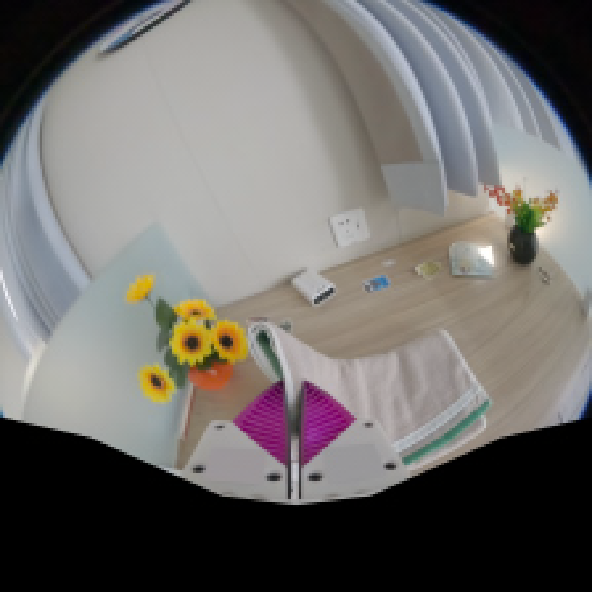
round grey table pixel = Not in view.
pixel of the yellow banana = Not in this picture.
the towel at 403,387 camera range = 29.6 cm.
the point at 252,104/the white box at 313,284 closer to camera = The point at 252,104.
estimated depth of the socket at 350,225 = 55.4 cm.
